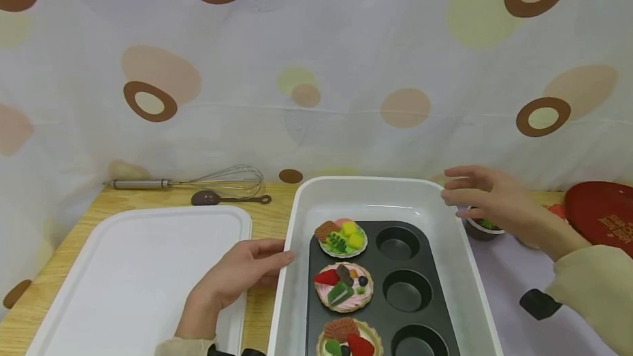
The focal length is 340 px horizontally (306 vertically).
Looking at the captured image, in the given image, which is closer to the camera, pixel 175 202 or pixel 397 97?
pixel 397 97

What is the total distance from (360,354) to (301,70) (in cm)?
39.1

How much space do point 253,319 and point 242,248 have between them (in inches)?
4.39

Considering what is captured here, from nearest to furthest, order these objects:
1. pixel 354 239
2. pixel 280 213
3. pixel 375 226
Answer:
pixel 354 239 → pixel 375 226 → pixel 280 213

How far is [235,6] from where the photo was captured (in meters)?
0.407

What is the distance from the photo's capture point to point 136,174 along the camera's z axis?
2.221ft

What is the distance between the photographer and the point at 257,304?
1.531 ft

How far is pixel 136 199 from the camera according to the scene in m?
0.623

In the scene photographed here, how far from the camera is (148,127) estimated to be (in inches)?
21.64

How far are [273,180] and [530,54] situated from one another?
453mm

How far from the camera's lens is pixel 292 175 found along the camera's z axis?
0.623m

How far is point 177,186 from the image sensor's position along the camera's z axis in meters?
0.631

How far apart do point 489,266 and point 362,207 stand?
222mm

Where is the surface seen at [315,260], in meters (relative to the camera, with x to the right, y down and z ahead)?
(-0.001, 0.131, 0.481)

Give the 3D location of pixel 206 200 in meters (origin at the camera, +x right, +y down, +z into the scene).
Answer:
(-0.192, 0.044, 0.612)

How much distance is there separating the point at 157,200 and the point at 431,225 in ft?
1.568

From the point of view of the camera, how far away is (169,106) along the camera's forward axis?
515 millimetres

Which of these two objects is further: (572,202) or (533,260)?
(572,202)

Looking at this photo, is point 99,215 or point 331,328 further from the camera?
point 99,215

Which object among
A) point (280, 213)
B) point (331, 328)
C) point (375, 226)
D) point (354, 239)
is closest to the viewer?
point (331, 328)

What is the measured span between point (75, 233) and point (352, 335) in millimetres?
485

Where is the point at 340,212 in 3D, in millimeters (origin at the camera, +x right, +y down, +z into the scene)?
(41, 65, 570)

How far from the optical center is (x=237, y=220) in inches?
22.13
